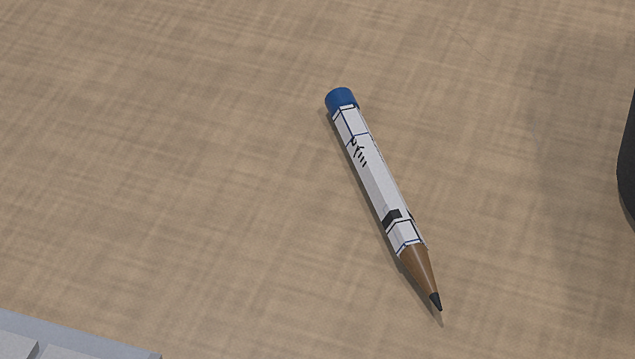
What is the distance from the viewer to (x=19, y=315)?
329 mm

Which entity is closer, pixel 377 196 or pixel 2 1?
pixel 377 196

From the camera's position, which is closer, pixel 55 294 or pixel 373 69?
pixel 55 294

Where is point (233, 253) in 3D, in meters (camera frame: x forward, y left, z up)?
(0.362, 0.023, -0.021)

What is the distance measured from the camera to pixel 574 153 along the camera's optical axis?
39.2cm

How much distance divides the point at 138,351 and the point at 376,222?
8.4cm

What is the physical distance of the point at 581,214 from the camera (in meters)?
0.374

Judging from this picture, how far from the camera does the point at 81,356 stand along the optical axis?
316 millimetres

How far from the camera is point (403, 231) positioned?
357 millimetres

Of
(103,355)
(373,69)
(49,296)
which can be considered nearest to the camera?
(103,355)

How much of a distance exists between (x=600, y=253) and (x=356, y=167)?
7.4 cm

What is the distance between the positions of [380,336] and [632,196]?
0.084 meters

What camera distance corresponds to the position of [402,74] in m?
0.416

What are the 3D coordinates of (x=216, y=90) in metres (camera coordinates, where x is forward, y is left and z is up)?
(0.410, 0.032, 0.028)

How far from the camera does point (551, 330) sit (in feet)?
1.130

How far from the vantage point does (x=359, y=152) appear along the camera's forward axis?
380 millimetres

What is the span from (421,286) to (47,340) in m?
0.099

